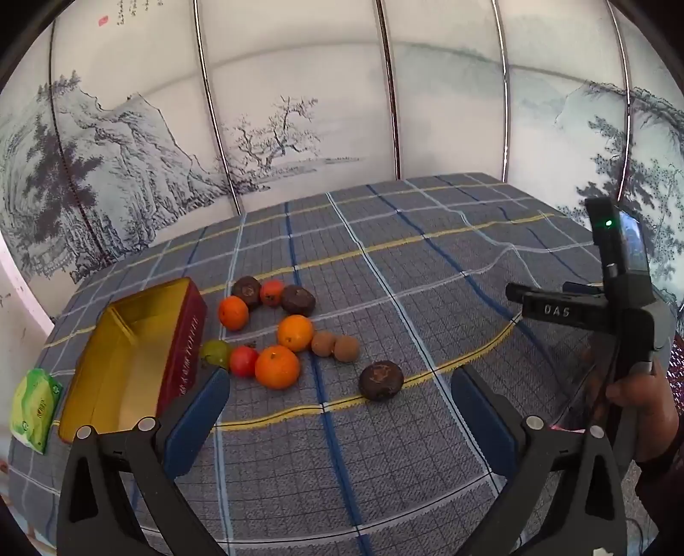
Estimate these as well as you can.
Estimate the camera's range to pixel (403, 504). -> 135 millimetres
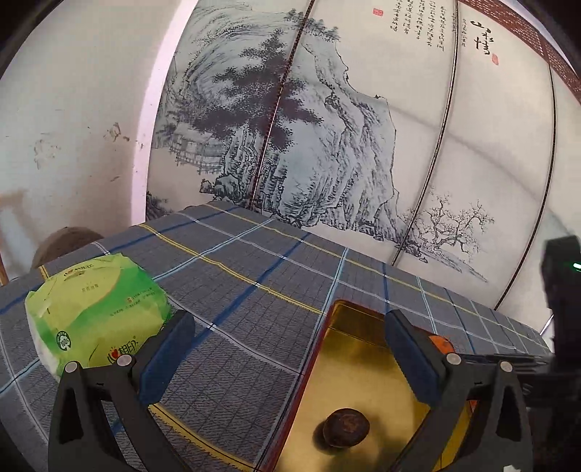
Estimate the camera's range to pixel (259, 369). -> 190 millimetres
